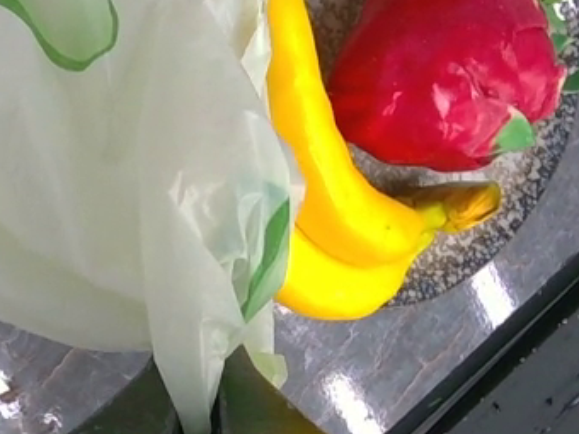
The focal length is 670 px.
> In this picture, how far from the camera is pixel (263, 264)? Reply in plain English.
Seen from the camera, pixel (263, 264) lies at a depth of 11.3 cm.
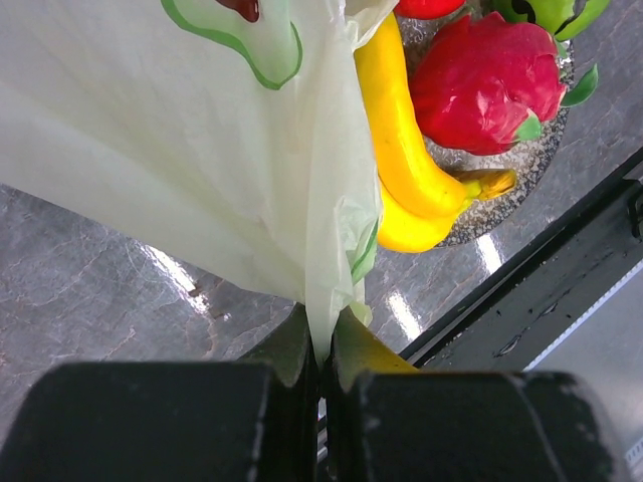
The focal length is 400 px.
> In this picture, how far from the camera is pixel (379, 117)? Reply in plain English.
Seen from the camera, pixel (379, 117) lies at a depth of 24.3 cm.
